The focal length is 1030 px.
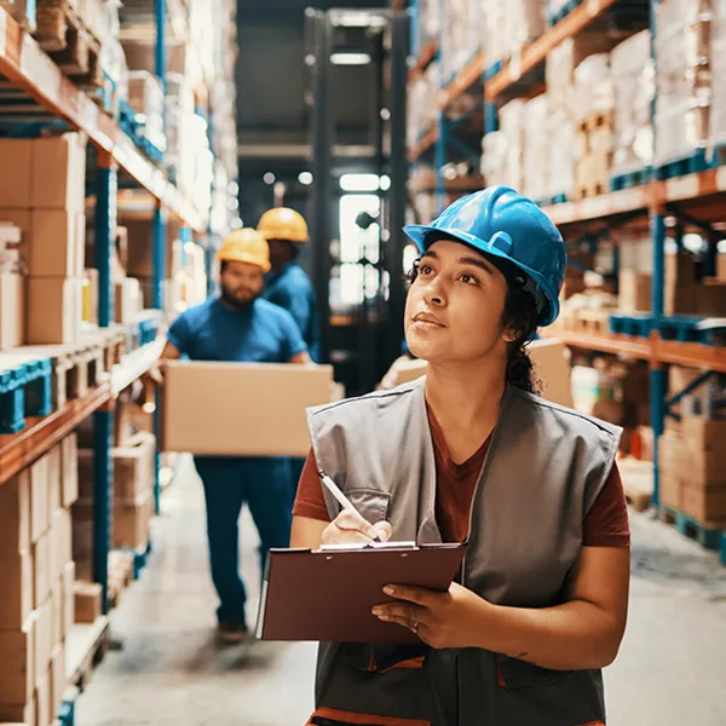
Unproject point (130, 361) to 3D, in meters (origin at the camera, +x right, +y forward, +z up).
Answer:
(-1.18, 5.25, 0.01)

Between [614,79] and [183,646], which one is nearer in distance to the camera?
[183,646]

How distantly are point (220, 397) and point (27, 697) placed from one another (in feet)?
5.77

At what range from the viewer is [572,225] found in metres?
9.59

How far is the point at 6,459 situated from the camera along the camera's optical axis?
2572 mm

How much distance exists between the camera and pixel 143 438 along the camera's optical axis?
647cm

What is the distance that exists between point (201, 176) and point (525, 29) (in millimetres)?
3201

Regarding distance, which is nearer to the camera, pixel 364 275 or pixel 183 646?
pixel 183 646

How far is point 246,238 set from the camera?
17.5 feet

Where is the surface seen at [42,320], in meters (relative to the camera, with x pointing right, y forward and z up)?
(-1.10, 3.55, 0.15)

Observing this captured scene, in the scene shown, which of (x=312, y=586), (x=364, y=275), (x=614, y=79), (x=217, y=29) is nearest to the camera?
(x=312, y=586)

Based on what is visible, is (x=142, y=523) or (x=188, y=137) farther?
(x=188, y=137)

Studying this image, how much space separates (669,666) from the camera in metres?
4.50

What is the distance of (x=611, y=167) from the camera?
737cm

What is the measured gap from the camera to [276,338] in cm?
526

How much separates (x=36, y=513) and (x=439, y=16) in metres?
10.5

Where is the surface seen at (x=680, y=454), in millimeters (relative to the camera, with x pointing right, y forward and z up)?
(2019, 6574, -581)

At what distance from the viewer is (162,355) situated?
5129mm

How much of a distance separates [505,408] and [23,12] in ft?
5.65

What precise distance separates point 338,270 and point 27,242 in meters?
6.77

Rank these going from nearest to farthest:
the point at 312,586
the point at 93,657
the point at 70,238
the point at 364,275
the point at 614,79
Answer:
1. the point at 312,586
2. the point at 70,238
3. the point at 93,657
4. the point at 614,79
5. the point at 364,275

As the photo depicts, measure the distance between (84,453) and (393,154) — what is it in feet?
14.1

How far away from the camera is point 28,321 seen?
3.56 metres
